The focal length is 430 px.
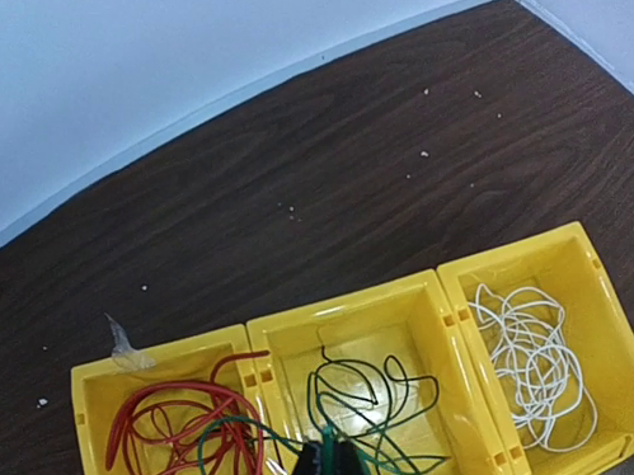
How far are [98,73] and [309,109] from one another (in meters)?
0.21

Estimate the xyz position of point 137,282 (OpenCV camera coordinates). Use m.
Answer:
(-0.154, 0.039, 0.344)

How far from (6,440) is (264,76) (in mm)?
450

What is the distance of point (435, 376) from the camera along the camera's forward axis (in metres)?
0.28

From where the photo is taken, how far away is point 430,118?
0.41 m

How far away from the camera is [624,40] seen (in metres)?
0.45

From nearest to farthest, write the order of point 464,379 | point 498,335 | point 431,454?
point 464,379 < point 431,454 < point 498,335

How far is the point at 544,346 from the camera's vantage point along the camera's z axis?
0.957 ft

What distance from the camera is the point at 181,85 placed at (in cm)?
40.9

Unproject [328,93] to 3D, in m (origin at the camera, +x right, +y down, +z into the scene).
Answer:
(0.012, -0.152, 0.434)

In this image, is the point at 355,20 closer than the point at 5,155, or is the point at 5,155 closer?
the point at 5,155

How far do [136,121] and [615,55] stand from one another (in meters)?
0.64

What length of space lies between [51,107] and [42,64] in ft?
0.15

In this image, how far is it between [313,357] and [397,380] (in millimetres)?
64

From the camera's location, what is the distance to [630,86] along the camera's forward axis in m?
0.45

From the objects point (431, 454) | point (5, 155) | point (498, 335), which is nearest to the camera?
point (431, 454)

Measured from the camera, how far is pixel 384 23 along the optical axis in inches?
19.37

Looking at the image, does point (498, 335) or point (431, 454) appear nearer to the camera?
point (431, 454)

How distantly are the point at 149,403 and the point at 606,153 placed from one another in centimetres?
50.5

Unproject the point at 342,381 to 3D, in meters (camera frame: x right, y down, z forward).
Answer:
(0.018, 0.105, 0.299)

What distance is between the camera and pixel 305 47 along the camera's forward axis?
0.46 meters

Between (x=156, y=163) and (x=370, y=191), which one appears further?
(x=156, y=163)

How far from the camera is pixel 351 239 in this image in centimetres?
35.5
